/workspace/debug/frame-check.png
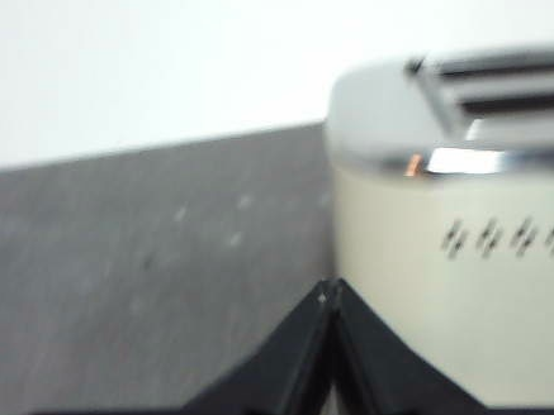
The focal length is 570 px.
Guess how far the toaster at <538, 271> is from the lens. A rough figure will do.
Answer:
220 millimetres
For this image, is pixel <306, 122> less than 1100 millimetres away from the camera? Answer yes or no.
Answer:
yes
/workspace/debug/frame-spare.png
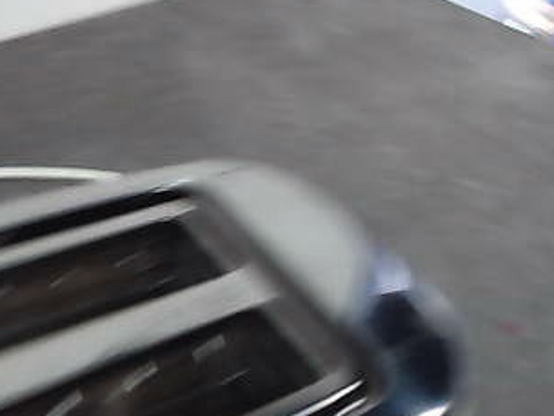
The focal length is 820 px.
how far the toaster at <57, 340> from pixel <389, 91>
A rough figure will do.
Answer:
602 millimetres
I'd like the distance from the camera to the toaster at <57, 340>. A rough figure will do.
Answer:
238 millimetres
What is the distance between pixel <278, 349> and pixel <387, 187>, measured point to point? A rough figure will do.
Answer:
420 millimetres
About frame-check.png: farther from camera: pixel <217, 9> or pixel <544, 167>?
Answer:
pixel <217, 9>
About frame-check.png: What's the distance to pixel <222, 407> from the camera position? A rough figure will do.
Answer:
81 millimetres
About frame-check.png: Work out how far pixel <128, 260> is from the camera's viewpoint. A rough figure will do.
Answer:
510 millimetres
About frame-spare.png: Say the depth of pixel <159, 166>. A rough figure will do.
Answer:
639 millimetres
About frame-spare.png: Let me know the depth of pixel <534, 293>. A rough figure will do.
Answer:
581 millimetres
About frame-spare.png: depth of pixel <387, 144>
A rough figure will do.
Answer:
716 millimetres
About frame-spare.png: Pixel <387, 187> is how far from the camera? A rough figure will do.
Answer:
660 millimetres
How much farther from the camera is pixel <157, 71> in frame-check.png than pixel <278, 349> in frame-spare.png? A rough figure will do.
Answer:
435 millimetres
